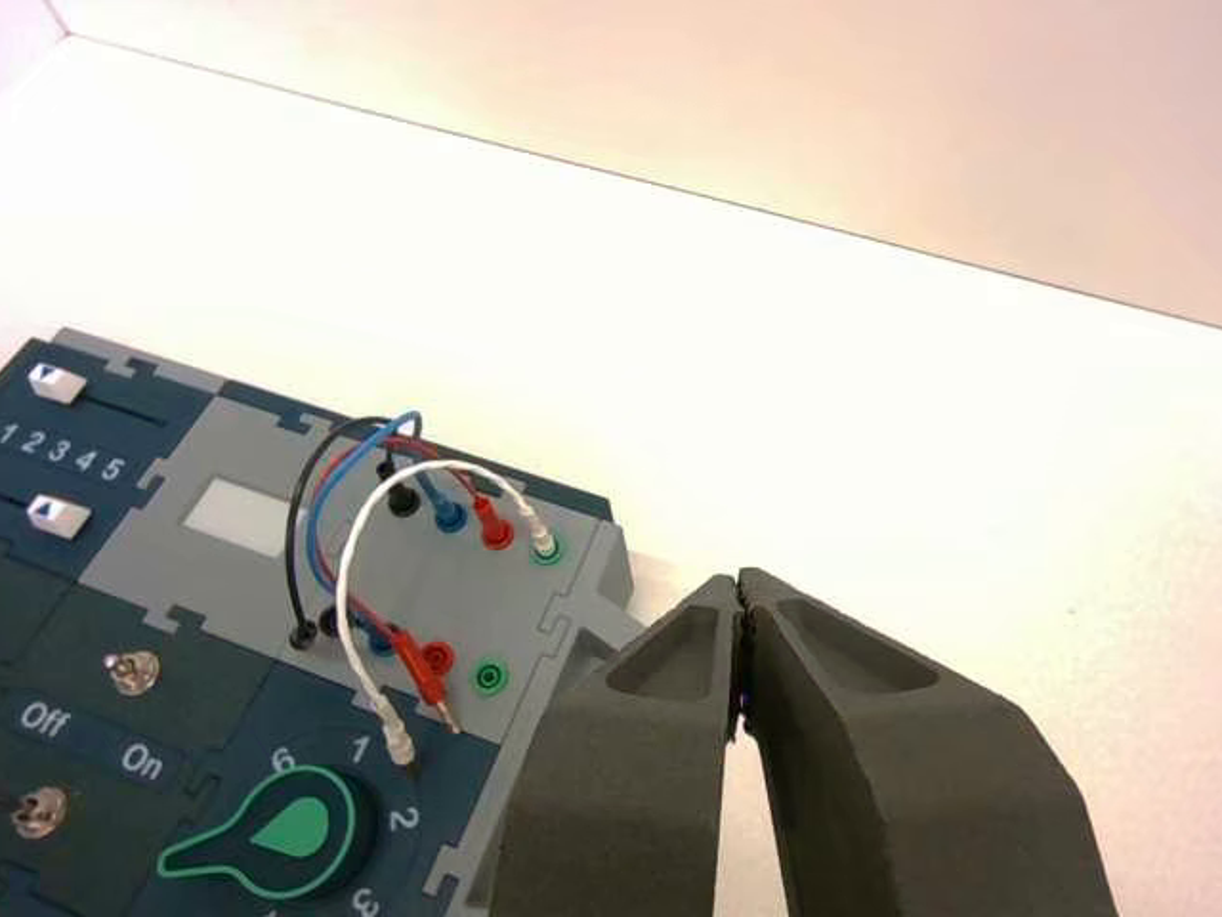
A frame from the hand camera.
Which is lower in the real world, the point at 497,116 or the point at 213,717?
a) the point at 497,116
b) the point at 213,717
a
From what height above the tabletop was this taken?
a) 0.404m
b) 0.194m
a
